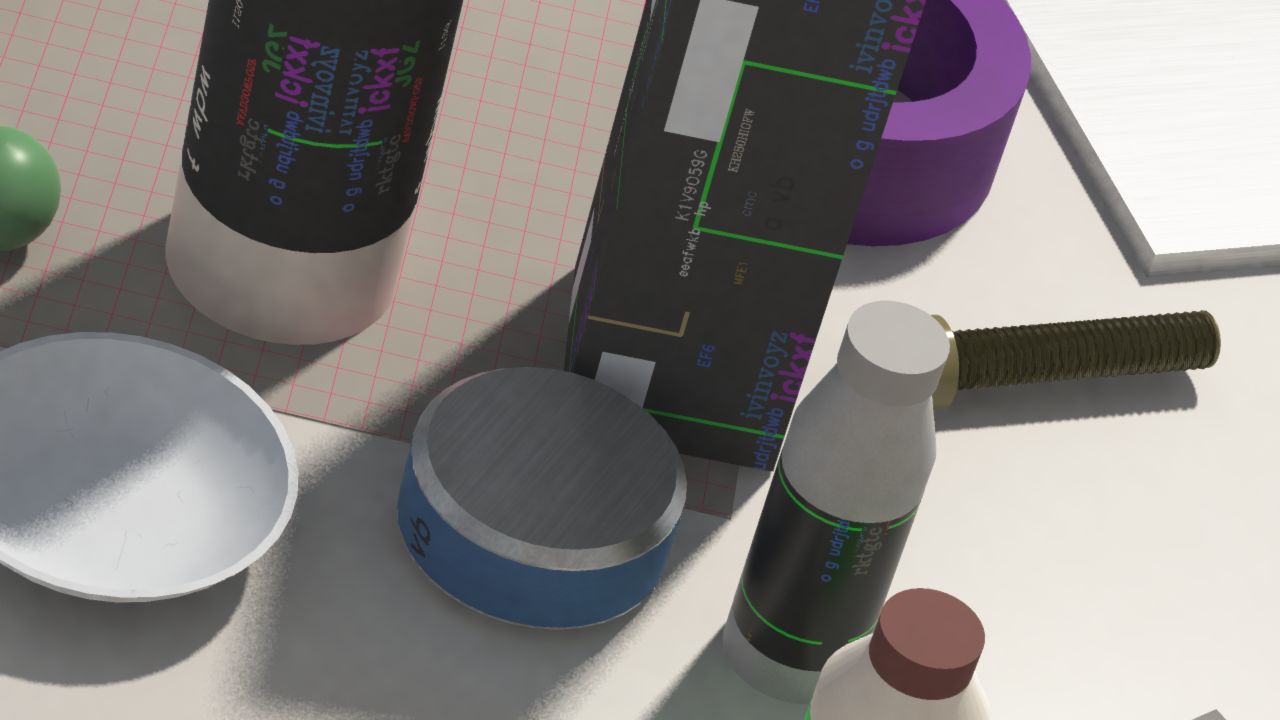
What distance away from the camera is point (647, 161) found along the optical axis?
1.278 meters

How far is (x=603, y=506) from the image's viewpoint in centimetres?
128.5

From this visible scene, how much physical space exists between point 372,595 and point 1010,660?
200 mm

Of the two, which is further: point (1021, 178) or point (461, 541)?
point (1021, 178)

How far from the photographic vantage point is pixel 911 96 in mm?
1513

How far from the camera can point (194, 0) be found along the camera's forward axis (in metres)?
1.472

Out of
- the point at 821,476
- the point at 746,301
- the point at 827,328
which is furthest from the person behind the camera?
the point at 827,328

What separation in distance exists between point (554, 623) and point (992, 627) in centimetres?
14.4

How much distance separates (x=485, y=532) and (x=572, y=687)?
5.4 cm

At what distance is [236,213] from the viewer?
1327 millimetres

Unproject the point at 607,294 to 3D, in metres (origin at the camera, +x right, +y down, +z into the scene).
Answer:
(-0.010, -0.020, 1.315)

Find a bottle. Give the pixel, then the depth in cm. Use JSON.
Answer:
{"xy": [839, 503], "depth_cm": 123.5}

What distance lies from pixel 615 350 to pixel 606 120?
0.162 meters

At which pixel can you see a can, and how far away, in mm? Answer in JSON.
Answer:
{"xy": [541, 498], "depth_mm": 1282}

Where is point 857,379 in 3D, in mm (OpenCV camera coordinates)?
(62, 6, 1215)

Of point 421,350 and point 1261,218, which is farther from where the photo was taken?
point 1261,218

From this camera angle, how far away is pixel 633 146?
1.277m

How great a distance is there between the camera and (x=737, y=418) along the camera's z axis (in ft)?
4.418

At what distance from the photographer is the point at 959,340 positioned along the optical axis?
4.561ft
